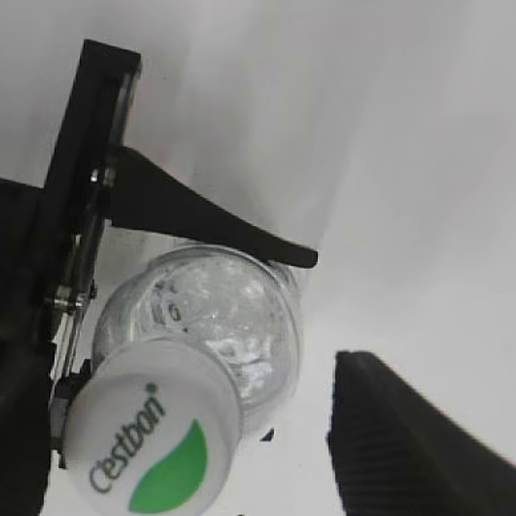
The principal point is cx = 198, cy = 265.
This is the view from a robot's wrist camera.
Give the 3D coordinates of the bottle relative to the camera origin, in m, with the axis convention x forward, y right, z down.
(0.108, 0.001, 0.022)

